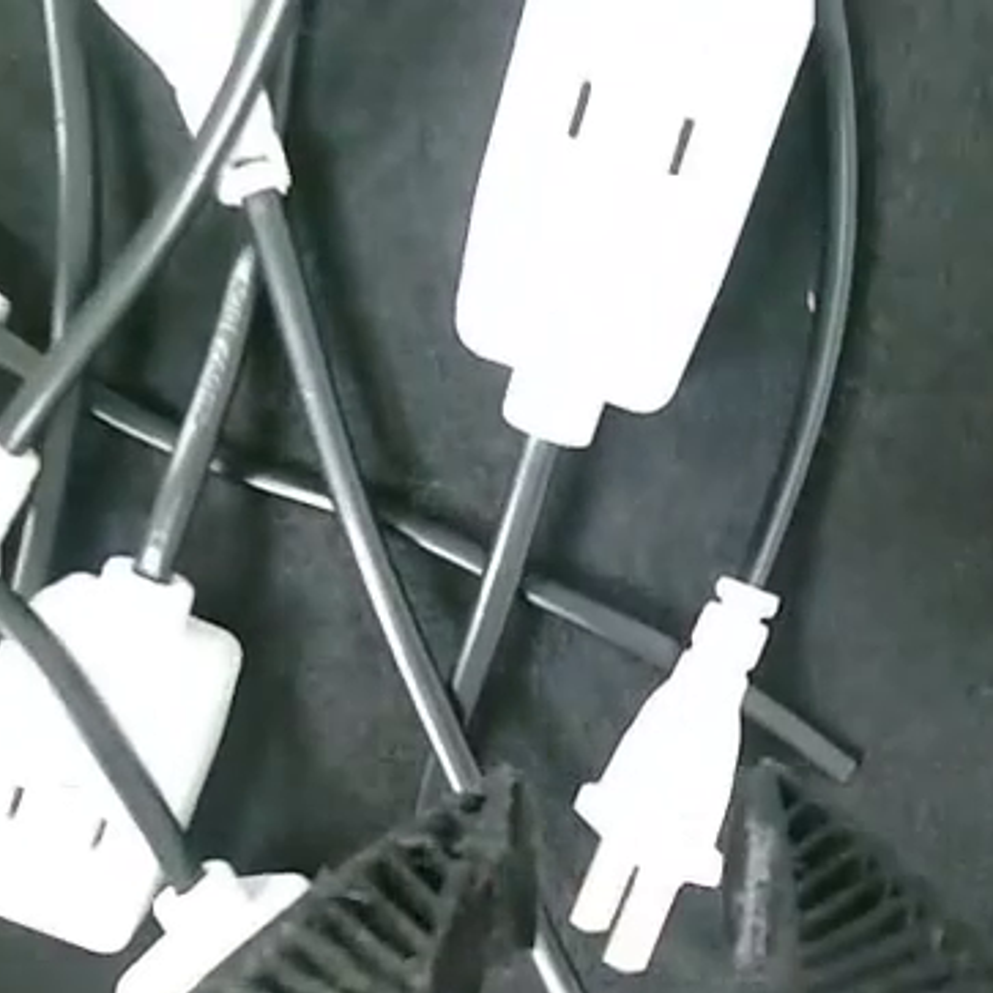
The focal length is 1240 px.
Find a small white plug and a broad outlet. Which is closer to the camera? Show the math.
Small white plug: pixel (677, 780), depth ~ 16.1 cm
Broad outlet: pixel (622, 192), depth ~ 13.9 cm
Depths: 13.9 < 16.1
Closer: broad outlet
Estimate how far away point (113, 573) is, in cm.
16.7
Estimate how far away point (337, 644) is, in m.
0.18
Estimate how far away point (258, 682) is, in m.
0.18
